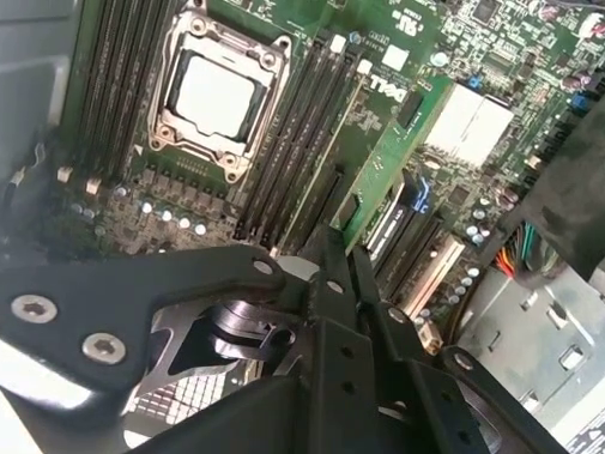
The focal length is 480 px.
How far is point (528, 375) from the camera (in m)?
0.291
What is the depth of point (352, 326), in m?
0.113
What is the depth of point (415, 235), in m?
0.357
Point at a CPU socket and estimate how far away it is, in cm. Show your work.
Location: (219, 86)
Edge pixels: (187, 151), (238, 32)
Apparent size = √((238 - 187)² + (151 - 32)²) = 129 px
True size ≈ 8.2 cm
Depth = focal length · true size / apparent size = 480 · 8.2 / 129 = 30.5 cm
